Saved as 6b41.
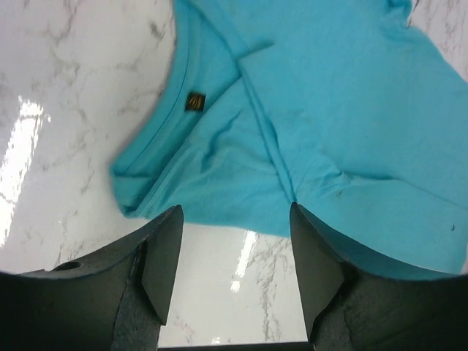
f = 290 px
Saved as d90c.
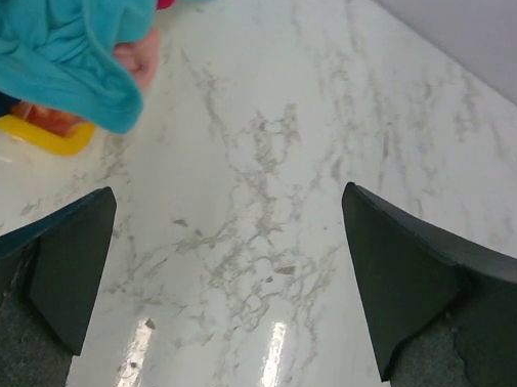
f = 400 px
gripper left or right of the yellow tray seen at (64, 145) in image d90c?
right

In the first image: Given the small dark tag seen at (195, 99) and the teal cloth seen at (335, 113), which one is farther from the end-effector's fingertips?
the teal cloth

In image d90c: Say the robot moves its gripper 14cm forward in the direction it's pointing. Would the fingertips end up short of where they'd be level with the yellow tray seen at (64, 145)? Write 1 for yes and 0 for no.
0

